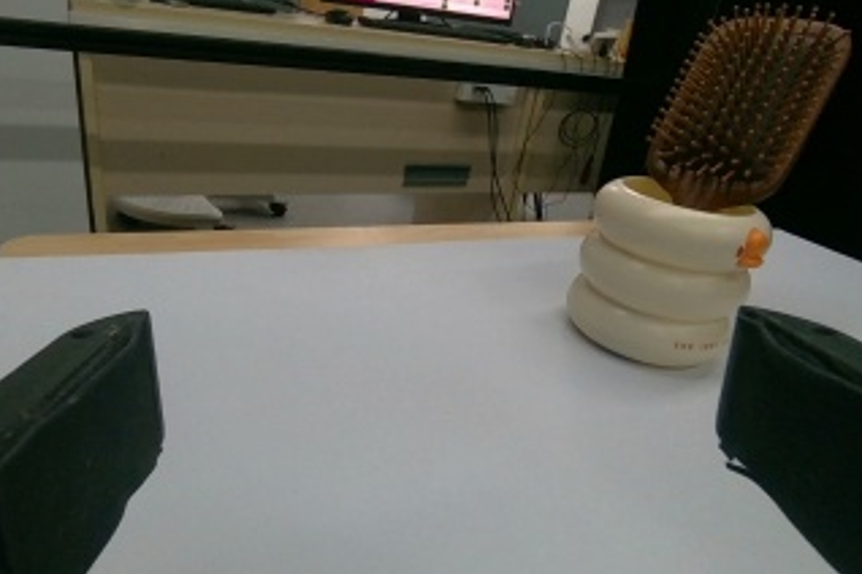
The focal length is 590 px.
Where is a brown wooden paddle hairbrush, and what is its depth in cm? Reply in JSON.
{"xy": [765, 63], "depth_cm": 34.5}
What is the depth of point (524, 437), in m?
0.284
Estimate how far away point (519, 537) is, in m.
0.227
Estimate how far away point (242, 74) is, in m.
1.356
